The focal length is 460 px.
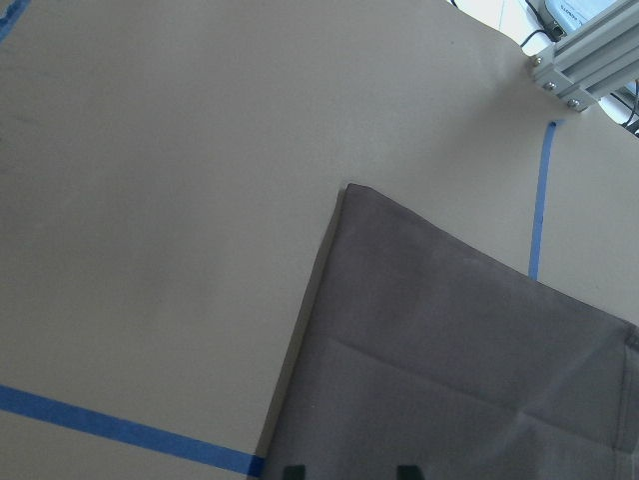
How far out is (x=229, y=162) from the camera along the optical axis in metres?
0.289

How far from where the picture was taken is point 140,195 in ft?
0.860

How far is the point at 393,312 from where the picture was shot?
31.2cm

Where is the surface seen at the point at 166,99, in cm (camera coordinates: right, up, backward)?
(-9.3, 8.7, -28.2)

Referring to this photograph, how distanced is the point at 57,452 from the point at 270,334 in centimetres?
11.8

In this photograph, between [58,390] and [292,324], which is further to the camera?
[292,324]

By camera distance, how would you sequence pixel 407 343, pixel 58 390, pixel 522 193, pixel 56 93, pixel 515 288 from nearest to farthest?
pixel 58 390 < pixel 56 93 < pixel 407 343 < pixel 515 288 < pixel 522 193

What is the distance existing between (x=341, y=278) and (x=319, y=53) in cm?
16.7

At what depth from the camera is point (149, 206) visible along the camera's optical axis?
0.862ft

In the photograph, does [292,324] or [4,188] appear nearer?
[4,188]

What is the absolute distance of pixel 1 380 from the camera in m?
0.215

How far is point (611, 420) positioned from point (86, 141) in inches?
17.06

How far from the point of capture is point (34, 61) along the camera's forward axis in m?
0.255

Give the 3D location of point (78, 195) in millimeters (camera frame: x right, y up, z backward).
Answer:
(-129, 25, -248)

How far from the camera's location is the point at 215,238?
27.4 centimetres

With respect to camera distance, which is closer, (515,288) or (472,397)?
(472,397)

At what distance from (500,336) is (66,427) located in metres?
0.286

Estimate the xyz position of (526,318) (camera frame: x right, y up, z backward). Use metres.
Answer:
(0.162, -0.059, -0.363)

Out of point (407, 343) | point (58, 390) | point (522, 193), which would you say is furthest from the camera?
point (522, 193)

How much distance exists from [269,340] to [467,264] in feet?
0.546

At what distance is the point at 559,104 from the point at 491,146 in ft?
0.369

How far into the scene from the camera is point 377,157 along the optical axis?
340 mm

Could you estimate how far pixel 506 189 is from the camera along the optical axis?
1.278ft
